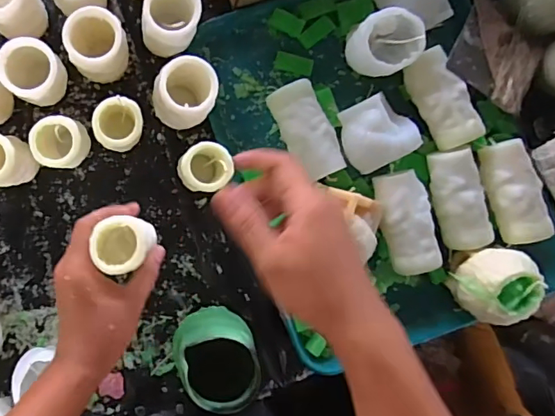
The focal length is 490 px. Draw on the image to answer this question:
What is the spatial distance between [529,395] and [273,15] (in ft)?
4.16

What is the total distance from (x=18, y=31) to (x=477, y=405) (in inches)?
52.86

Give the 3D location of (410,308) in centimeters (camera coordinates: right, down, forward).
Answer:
(14.9, 11.7, 64.0)

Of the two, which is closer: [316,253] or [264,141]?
[316,253]

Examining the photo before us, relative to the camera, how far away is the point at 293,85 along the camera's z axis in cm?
56.9

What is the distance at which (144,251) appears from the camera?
1.437ft

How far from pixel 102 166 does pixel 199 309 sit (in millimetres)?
208

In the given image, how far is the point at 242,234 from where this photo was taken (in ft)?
1.20

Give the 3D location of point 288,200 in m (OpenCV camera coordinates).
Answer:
(0.005, -0.006, 0.376)

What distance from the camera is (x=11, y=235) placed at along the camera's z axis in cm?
54.3

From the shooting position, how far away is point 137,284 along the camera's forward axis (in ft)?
1.45

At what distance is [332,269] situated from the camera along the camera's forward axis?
1.179 ft

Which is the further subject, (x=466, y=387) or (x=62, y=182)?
(x=466, y=387)

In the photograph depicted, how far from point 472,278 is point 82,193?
445 mm

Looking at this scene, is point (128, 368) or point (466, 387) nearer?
point (128, 368)

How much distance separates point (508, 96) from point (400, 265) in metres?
0.23

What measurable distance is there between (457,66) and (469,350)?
3.001ft

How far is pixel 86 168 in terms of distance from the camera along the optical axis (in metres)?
0.56

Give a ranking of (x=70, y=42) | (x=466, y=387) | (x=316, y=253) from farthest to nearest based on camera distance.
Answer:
1. (x=466, y=387)
2. (x=70, y=42)
3. (x=316, y=253)

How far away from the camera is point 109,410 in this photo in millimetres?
571

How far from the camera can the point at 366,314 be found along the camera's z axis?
36.3 cm

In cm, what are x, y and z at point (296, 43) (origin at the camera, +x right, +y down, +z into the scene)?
(2.0, -20.2, 60.4)

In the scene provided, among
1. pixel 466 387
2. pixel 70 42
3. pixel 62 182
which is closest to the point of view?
pixel 70 42
